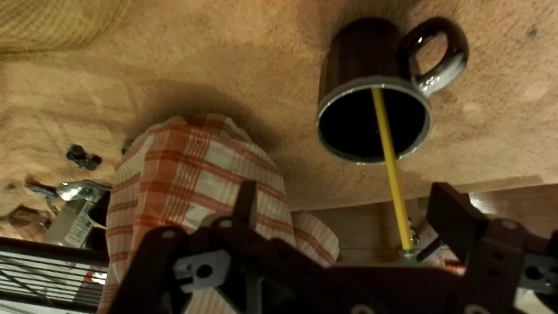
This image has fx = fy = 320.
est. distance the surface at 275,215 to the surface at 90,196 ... 14.2in
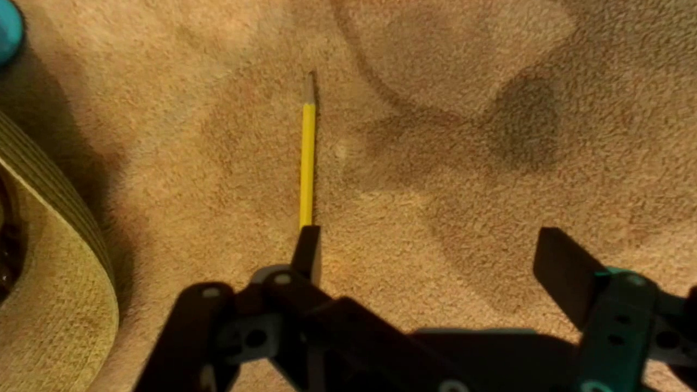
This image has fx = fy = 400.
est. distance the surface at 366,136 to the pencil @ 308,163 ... 1.4in
